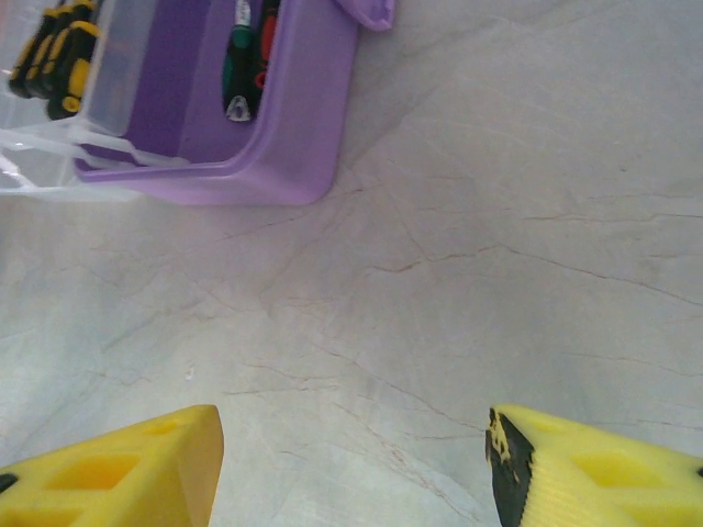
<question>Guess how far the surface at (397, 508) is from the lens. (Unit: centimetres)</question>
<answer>19.9 centimetres.</answer>
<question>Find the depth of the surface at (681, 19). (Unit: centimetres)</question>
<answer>18.3 centimetres.</answer>
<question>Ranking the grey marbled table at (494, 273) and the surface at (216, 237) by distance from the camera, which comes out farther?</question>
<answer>The surface at (216, 237).</answer>
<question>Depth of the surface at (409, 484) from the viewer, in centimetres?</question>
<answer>19.9 centimetres.</answer>
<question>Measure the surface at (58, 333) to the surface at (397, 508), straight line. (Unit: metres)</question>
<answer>0.309 metres.</answer>
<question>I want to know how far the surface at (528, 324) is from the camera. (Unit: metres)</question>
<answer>0.188 metres.</answer>
